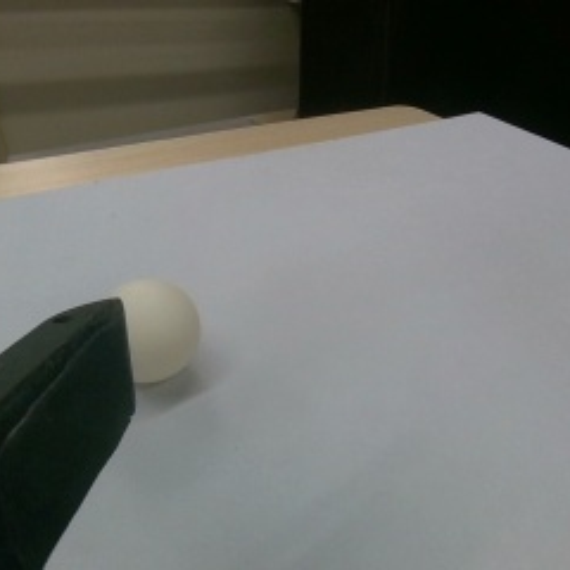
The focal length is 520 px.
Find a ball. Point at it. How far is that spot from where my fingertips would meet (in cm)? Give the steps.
Where the fingertips would meet: pixel (364, 319), depth ≈ 11.4 cm
Ball: pixel (157, 328), depth ≈ 18.7 cm
Ahead = object depth − fingertip depth = 18.7 − 11.4 = 7.3 cm
Right of the fingertips ≈ -6.9 cm
Down from the fingertips ≈ 0.8 cm
Distance = √(ahead² + right² + down²) = √(7.3² + (-6.9)² + 0.8²) = 10.1 cm
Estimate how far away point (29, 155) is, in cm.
134.1
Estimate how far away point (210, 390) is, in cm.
20.4
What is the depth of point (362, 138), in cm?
44.3
